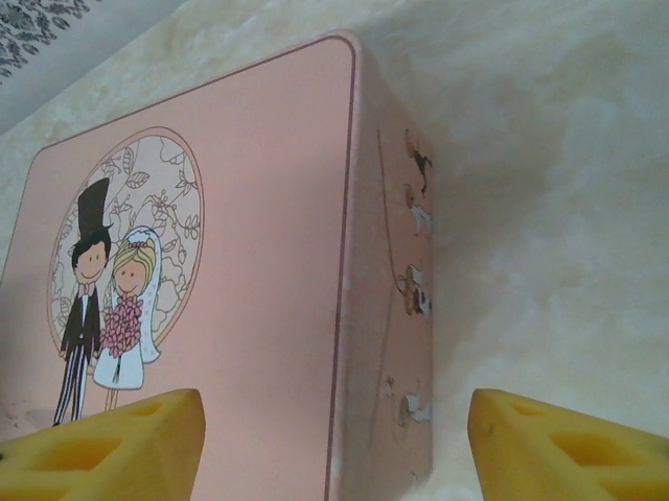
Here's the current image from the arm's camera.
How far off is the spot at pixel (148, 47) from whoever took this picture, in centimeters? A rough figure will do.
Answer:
39 cm or so.
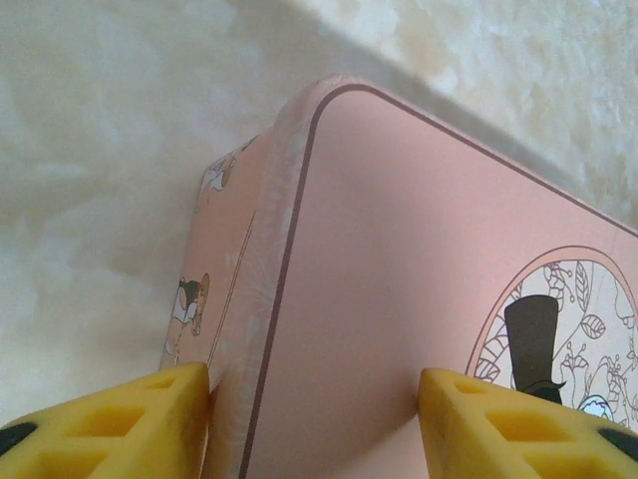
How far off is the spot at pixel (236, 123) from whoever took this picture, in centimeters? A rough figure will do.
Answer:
16 cm or so.
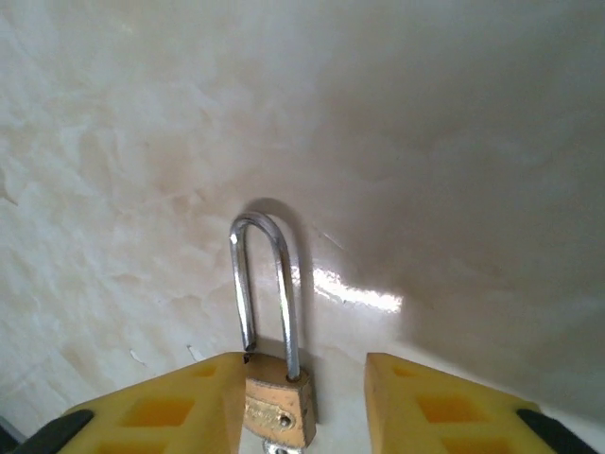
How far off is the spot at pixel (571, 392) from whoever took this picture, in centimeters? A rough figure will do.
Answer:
8 cm or so.
